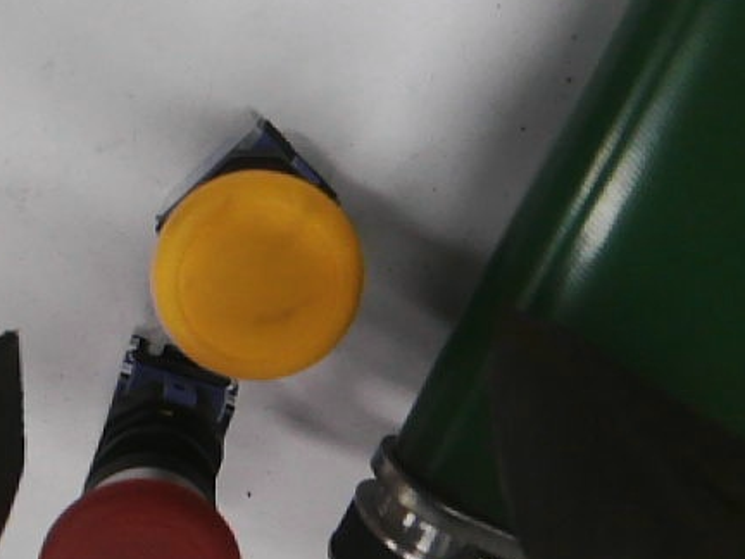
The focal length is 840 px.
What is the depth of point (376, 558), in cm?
16.7
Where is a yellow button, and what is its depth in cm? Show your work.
Pixel: (259, 268)
Endpoints: (236, 377), (277, 172)
Size in the image = sqrt((277 - 236)^2 + (377 - 172)^2) = 209 px
Actual size ≈ 3.8 cm
Depth = focal length * actual size / size in the image = 840 * 3.8 / 209 = 15.3 cm
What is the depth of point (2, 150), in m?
0.220
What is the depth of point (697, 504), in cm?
7.3
